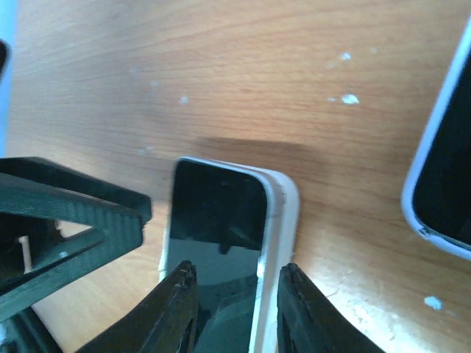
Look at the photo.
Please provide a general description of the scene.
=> Two phone-like objects with dark, glossy faces and pale edges rest on a brown wood-grain surface, one near the centre and one cut off at the right. Black gripper parts extend into view from the left and the bottom. Small pale specks are scattered across the surface.
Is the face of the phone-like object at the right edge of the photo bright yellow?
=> No, the face of that object is black.
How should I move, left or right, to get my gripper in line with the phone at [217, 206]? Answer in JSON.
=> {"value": "left"}
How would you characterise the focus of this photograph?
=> Somewhat soft and slightly blurred.
